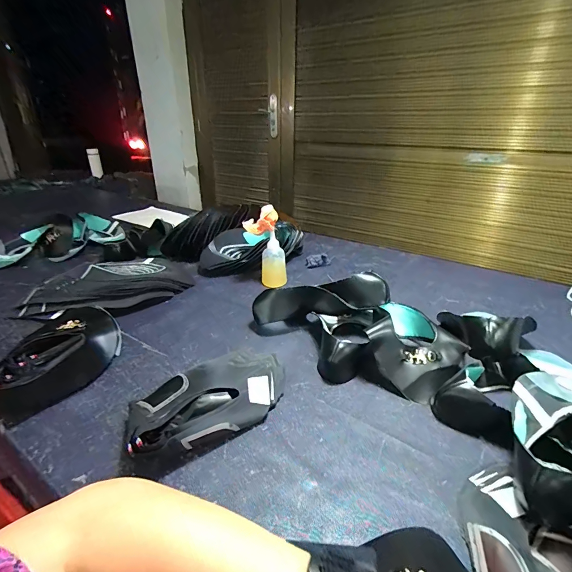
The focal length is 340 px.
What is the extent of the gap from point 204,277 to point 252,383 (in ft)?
1.578

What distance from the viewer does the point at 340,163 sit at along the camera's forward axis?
2272 mm

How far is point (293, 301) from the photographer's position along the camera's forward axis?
2.205 ft

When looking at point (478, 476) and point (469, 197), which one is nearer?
point (478, 476)

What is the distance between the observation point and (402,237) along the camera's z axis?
2327 millimetres

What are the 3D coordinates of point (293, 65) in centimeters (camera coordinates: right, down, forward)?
(4.8, -139.4, 212.8)

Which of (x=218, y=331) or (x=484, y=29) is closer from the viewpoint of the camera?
(x=218, y=331)

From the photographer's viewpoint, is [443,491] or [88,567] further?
[443,491]

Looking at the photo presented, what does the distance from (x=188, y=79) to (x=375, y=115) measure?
1.350 meters

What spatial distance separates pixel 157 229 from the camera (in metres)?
1.144

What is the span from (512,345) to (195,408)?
1.713 feet

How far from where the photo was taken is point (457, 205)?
211.7cm

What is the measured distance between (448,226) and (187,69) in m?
2.093

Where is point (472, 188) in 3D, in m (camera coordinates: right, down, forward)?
(1.123, -0.584, 2.026)

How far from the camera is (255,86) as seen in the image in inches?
94.66

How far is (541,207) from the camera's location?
187.9cm

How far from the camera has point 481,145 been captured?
2.072 m

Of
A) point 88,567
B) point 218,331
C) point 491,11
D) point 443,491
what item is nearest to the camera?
point 88,567

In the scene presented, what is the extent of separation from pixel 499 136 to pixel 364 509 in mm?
2349

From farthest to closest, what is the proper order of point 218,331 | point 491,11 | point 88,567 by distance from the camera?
point 491,11
point 218,331
point 88,567

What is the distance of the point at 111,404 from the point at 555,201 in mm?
2303

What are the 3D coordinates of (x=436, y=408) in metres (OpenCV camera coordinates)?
(0.224, 0.182, 0.502)

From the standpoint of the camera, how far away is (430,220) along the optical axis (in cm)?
222.1
